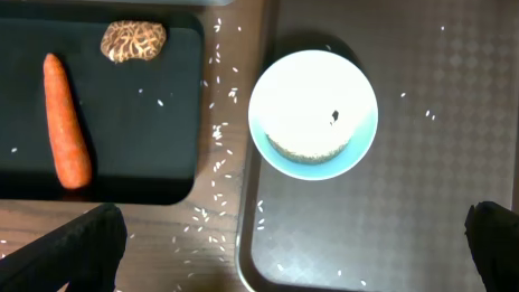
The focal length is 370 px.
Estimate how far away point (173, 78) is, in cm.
37.9
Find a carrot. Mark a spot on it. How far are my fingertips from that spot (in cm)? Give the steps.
Where the fingertips would meet: pixel (294, 221), depth ≈ 9.5 cm
Carrot: pixel (73, 165), depth ≈ 34.4 cm
Ahead = object depth − fingertip depth = 34.4 − 9.5 = 24.9 cm
Right of the fingertips ≈ -21.3 cm
Down from the fingertips ≈ 3.5 cm
Total distance = √(ahead² + right² + down²) = √(24.9² + (-21.3)² + 3.5²) = 33.0 cm
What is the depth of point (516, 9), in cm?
40.2
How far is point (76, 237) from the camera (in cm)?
7.5
